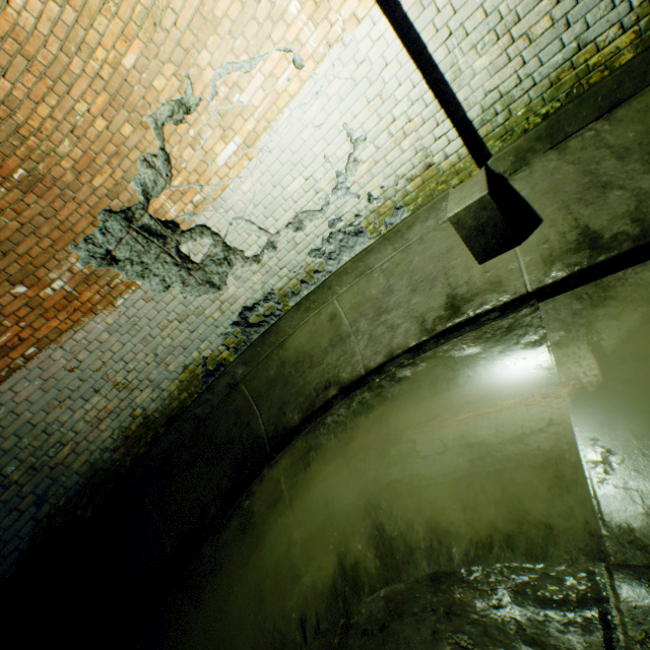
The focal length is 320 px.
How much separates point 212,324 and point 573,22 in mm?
4452

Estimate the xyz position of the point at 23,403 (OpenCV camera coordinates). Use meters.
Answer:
(-3.30, 0.86, 3.56)

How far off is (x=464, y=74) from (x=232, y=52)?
83.9 inches

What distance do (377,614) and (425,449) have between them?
889mm

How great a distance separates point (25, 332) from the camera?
11.9 ft

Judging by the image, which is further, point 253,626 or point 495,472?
point 253,626

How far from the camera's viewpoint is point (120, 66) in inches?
122

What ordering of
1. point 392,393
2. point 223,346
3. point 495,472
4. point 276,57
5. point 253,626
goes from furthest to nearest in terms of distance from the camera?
1. point 223,346
2. point 276,57
3. point 392,393
4. point 253,626
5. point 495,472

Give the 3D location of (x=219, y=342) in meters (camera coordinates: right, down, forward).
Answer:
(-1.43, 0.24, 4.41)

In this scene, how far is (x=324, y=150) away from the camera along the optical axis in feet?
11.2

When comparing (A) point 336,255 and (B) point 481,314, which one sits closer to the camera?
(B) point 481,314

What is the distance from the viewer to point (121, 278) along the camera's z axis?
3.96 meters

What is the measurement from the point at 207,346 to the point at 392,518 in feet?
10.9

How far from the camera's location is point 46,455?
3.60 m

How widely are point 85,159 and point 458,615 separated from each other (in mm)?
4751

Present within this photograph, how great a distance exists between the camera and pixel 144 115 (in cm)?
338

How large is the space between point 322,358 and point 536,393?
2302mm

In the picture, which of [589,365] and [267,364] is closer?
[589,365]

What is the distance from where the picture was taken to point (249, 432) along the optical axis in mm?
3713

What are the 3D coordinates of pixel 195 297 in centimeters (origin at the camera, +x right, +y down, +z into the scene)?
(-168, -36, 421)

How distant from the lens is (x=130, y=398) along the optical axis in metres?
4.07

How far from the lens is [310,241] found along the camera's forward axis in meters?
3.98

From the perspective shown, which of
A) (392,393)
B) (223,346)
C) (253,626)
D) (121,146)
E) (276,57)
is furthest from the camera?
(223,346)
